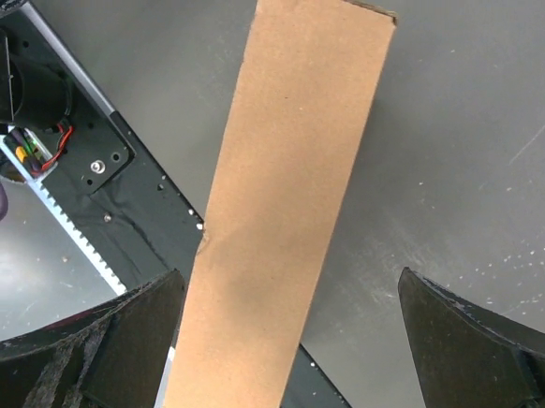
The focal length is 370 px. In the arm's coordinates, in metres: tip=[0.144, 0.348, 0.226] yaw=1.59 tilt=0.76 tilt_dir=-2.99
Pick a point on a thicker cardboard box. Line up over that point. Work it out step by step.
Thicker cardboard box: at (315, 51)
Where the gripper would land: (298, 262)
Gap right in the image ≈ 0.007 m
Gap up in the image ≈ 0.095 m
Image right, in the arm's axes = (cos(yaw), sin(yaw)) = (cos(1.59), sin(1.59)) = (-0.019, 1.000)
Image up, in the arm's axes = (-sin(yaw), cos(yaw)) = (-1.000, -0.019)
Move = gap right · image right + gap up · image up = 0.007 · (-0.019, 1.000) + 0.095 · (-1.000, -0.019) = (-0.095, 0.005) m
New position = tip + move = (0.144, 0.348) + (-0.095, 0.005) = (0.049, 0.353) m
Distance to move = √((-0.095)² + 0.005²) = 0.095 m
Lined up before the move (within 0.02 m)? 0.095 ≥ 0.02, so no
